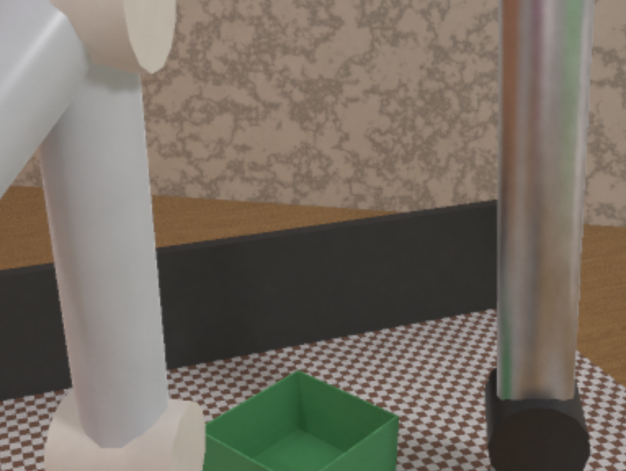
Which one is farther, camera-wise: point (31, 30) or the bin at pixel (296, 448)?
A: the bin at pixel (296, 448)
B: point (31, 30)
A: the bin at pixel (296, 448)
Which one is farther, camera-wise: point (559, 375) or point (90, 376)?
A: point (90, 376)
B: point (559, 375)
B: point (559, 375)
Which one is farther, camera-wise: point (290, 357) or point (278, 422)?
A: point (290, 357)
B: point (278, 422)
A: point (290, 357)
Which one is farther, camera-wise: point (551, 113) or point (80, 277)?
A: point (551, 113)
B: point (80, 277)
A: point (551, 113)
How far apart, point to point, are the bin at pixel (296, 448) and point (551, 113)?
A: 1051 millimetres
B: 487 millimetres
B: 487 millimetres
